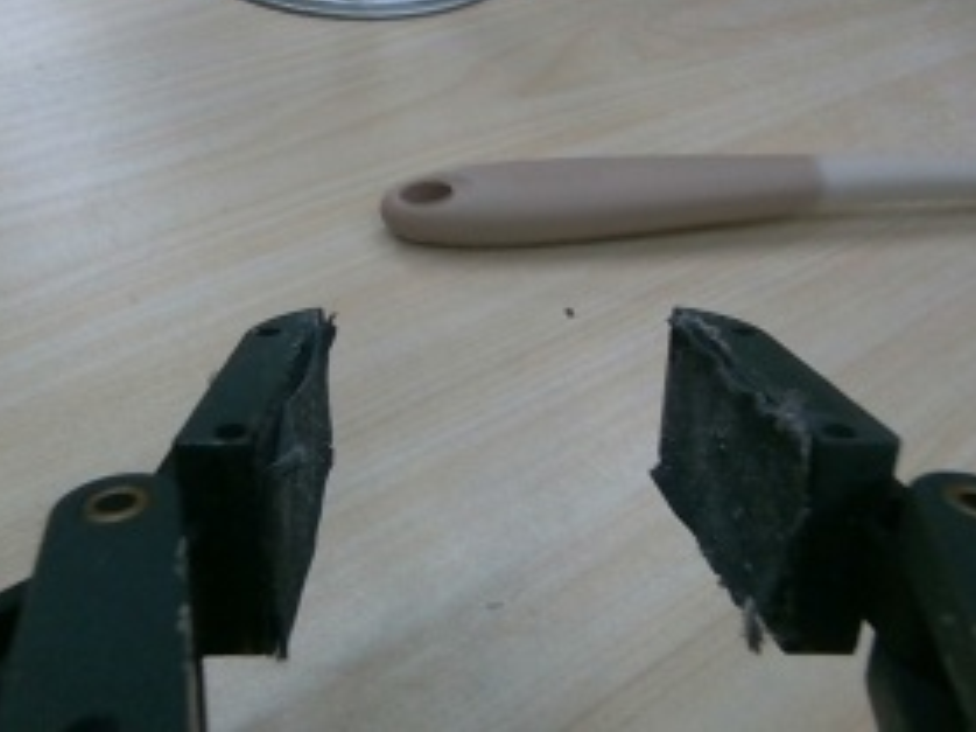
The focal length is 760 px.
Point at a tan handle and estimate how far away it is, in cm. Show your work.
Position in the image: (533, 201)
Endpoints: (382, 211), (822, 185)
Span in pixels = √((822 - 382)² + (211 - 185)²) = 441 px
True span ≈ 12.5 cm
Depth = focal length · true span / span in pixels = 760 · 12.5 / 441 = 21.5 cm
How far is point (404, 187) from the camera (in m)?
0.202
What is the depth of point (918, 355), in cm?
19.3
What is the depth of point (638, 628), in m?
0.141
